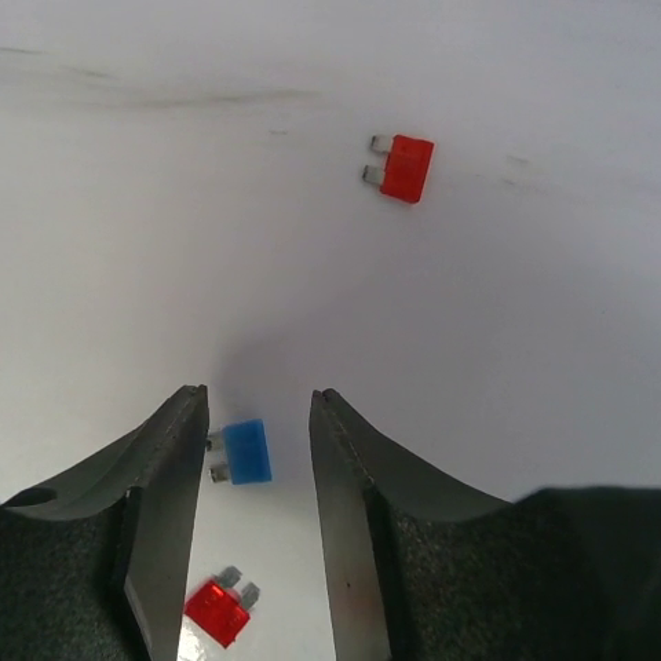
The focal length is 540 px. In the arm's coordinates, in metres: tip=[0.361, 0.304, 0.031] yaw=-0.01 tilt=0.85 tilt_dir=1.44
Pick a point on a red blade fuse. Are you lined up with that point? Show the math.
Red blade fuse: at (219, 612)
Going straight down, the gripper lands at: (242, 390)
Gap right in the image ≈ -0.007 m
Gap up in the image ≈ -0.070 m
Image right, in the arm's axes = (cos(yaw), sin(yaw)) = (cos(-0.01), sin(-0.01)) = (1.000, -0.010)
Image up, in the arm's axes = (-sin(yaw), cos(yaw)) = (0.010, 1.000)
Move = gap right × image right + gap up × image up = -0.007 × (1.000, -0.010) + (-0.070) × (0.010, 1.000) = (-0.008, -0.070) m
New position = tip + move = (0.361, 0.304) + (-0.008, -0.070) = (0.353, 0.234) m
Length of the move = √((-0.008)² + (-0.070)²) = 0.070 m
Lined up (within 0.02 m)? 0.070 ≥ 0.02, so no
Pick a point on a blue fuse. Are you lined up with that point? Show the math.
Blue fuse: at (244, 441)
Going straight down, the gripper lands at: (242, 390)
Gap right in the image ≈ 0.001 m
Gap up in the image ≈ -0.015 m
Image right, in the arm's axes = (cos(yaw), sin(yaw)) = (cos(-0.01), sin(-0.01)) = (1.000, -0.010)
Image up, in the arm's axes = (-sin(yaw), cos(yaw)) = (0.010, 1.000)
Move = gap right × image right + gap up × image up = 0.001 × (1.000, -0.010) + (-0.015) × (0.010, 1.000) = (0.001, -0.015) m
New position = tip + move = (0.361, 0.304) + (0.001, -0.015) = (0.362, 0.289) m
Length of the move = √(0.001² + (-0.015)²) = 0.015 m
Lined up (within 0.02 m)? 0.015 < 0.02, so yes
